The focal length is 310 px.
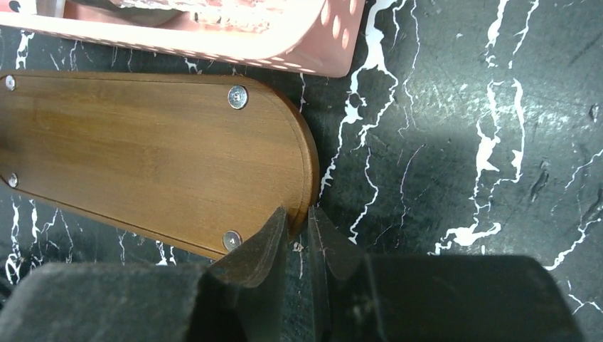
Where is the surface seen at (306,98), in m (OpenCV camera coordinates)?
(0.002, -0.042, 0.171)

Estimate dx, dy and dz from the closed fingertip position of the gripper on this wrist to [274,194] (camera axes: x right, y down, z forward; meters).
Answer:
(-0.006, -0.007, 0.005)

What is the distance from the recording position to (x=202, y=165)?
171mm

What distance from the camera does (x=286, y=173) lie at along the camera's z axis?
150mm

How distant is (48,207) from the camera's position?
11.27 inches

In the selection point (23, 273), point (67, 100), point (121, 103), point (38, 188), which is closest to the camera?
point (121, 103)

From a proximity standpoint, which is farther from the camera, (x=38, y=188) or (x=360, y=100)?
(x=38, y=188)

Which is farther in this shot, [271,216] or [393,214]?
[393,214]

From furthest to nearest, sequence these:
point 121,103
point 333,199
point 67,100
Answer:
point 67,100 > point 121,103 > point 333,199

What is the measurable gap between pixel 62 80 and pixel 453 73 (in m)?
0.251

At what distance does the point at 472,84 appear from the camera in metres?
0.138

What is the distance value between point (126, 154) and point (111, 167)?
0.058 ft

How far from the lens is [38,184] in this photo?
24.2 cm

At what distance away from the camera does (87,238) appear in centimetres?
26.6

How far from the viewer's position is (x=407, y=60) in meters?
0.148

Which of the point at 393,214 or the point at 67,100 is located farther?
the point at 67,100

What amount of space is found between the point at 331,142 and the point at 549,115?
9.7 cm

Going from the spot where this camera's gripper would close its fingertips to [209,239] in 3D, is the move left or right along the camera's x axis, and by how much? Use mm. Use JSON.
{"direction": "left", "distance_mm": 45}

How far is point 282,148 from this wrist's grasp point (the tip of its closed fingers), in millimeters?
30

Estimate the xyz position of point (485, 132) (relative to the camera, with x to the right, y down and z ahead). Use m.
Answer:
(0.083, -0.019, 0.138)

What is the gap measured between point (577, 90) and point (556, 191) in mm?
42

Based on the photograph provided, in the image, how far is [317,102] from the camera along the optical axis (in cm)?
16.9

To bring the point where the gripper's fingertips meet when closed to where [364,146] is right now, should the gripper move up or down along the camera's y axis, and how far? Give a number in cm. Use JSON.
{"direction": "up", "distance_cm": 3.2}

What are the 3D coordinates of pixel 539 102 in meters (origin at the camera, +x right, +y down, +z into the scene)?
(0.100, -0.030, 0.129)

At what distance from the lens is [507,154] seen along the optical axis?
13.5 centimetres

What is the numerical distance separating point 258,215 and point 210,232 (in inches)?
1.35

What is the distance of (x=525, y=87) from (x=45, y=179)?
1.038 ft
